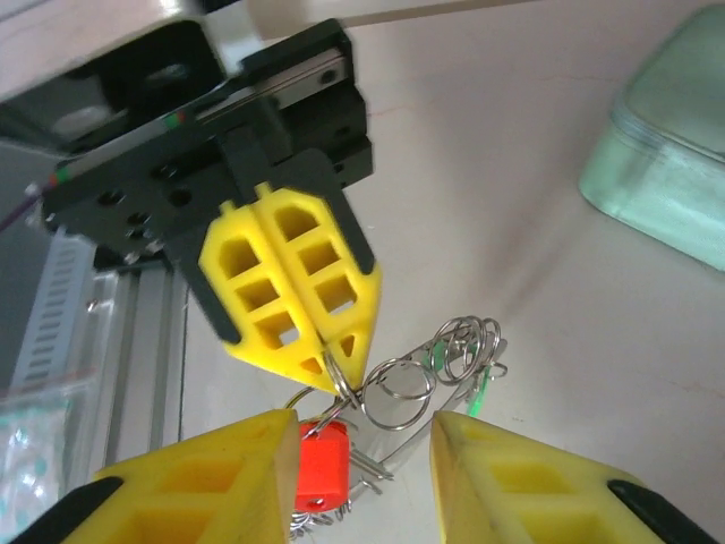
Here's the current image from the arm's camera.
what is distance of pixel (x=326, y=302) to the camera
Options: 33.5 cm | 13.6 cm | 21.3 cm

13.6 cm

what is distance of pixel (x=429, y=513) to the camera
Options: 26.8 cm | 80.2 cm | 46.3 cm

26.8 cm

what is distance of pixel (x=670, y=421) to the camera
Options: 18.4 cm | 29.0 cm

29.0 cm

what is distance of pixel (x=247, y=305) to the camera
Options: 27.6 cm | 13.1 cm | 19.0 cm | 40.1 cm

13.1 cm

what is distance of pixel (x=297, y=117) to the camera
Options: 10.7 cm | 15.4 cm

15.4 cm

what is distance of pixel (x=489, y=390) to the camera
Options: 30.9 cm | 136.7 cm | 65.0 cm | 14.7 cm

30.9 cm

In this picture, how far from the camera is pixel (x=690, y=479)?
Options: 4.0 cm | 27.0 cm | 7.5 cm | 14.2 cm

27.0 cm

